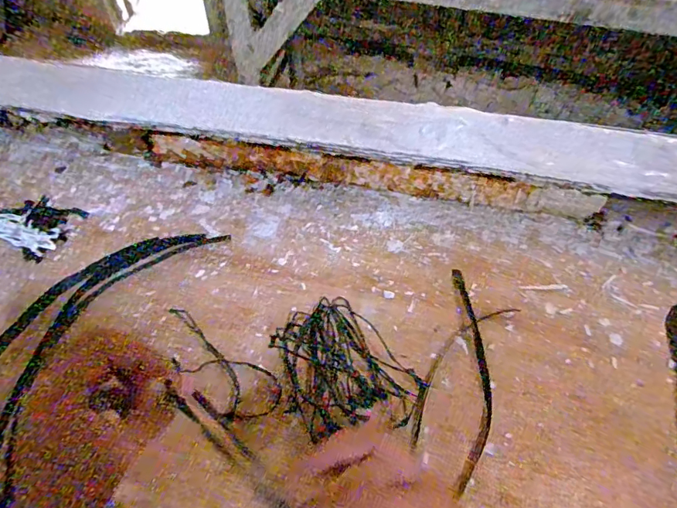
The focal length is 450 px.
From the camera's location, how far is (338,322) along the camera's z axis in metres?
0.438

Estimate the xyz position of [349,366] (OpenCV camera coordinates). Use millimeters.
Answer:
(11, 101, 406)

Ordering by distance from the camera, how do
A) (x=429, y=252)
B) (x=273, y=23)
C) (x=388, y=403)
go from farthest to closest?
(x=273, y=23)
(x=429, y=252)
(x=388, y=403)

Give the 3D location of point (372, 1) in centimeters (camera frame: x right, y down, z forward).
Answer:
(10.5, -75.5, 133.3)

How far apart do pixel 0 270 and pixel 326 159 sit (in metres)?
0.362

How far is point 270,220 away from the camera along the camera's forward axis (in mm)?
535

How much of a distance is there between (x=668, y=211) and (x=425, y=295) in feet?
1.059

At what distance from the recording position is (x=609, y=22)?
1.219 meters

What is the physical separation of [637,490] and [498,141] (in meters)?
0.387

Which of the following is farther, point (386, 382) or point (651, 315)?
point (651, 315)

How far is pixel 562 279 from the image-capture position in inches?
19.02

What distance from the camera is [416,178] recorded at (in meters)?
0.537

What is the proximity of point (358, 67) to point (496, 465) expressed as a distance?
1.387 meters

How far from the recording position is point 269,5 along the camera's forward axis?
137.1cm

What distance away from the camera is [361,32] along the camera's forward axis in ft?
4.620

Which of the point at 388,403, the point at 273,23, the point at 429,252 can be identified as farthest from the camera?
the point at 273,23

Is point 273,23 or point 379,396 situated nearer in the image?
point 379,396

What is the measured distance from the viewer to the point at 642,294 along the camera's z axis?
1.537 feet

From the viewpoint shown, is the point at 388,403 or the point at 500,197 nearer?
the point at 388,403

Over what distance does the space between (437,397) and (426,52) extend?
4.075ft

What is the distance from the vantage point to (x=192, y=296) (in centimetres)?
45.9

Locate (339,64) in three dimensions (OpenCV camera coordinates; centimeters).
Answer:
(0.7, -63.0, 149.1)

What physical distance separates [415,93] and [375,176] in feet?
3.412
